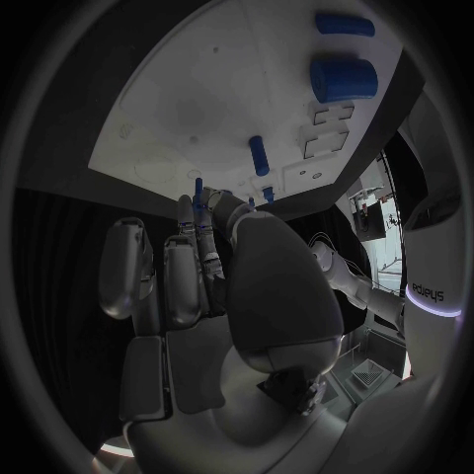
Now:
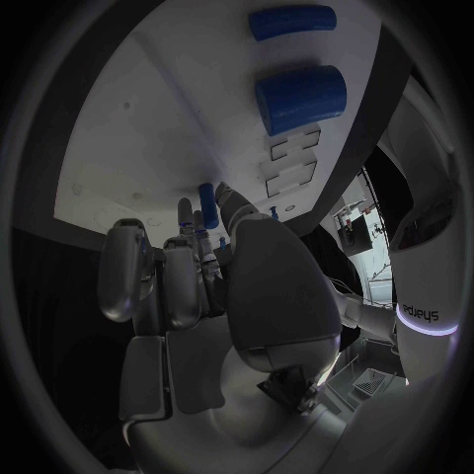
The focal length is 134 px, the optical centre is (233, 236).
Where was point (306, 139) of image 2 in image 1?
[342, 112]
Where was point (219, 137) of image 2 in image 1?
[275, 97]
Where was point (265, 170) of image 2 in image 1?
[305, 133]
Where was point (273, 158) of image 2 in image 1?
[315, 123]
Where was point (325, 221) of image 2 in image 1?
[341, 202]
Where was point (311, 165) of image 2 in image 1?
[344, 134]
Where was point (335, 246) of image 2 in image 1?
[349, 228]
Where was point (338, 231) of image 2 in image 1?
[353, 214]
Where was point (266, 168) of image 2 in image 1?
[306, 131]
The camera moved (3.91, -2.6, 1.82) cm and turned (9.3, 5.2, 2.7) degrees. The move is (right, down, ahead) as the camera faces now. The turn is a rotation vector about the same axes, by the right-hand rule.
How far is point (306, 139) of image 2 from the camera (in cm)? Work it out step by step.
In image 1: (342, 112)
Lens distortion: too large to triangulate
Depth ≈ 10.8 cm
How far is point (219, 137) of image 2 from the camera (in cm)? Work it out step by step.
In image 1: (275, 97)
Lens distortion: too large to triangulate
Depth ≈ 10.6 cm
